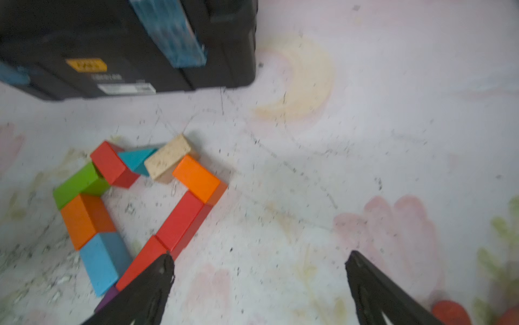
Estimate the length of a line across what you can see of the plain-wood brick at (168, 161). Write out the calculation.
Real span: about 6.4 cm
Endpoints: (150, 176), (191, 145)
Span in the image = sqrt((191 - 150)^2 + (176 - 145)^2) = 51 px
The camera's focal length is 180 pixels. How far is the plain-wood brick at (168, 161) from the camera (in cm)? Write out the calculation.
Depth = focal length * real span / span in the image = 180 * 6.4 / 51 = 22.6 cm
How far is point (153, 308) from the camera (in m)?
0.08
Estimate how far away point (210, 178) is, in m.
0.22
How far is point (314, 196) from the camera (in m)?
0.22
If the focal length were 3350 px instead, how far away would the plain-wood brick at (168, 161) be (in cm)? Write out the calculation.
Depth = focal length * real span / span in the image = 3350 * 6.4 / 51 = 420.4 cm
